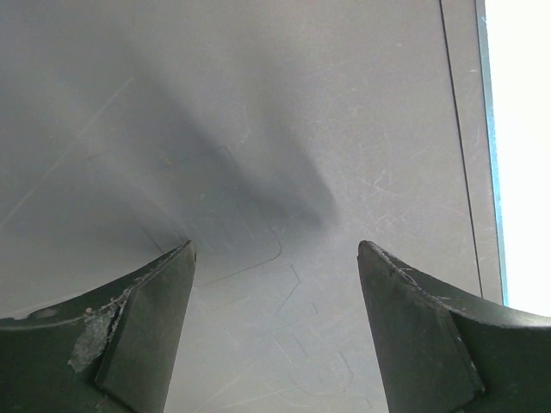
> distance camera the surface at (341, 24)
Around 13 cm
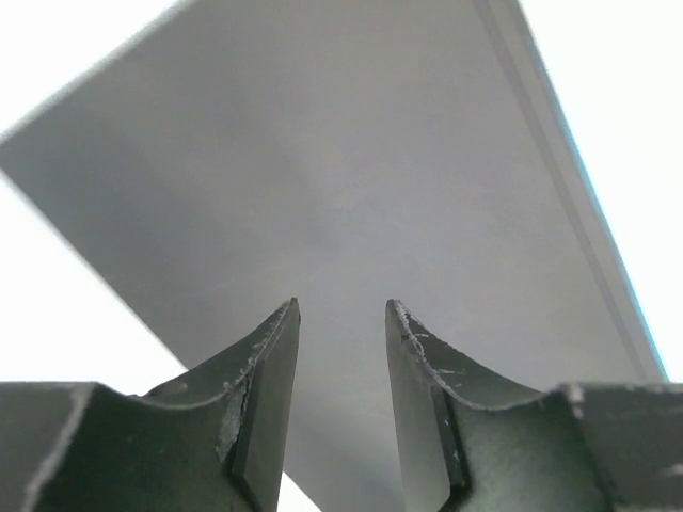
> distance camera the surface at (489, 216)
Around 26 cm
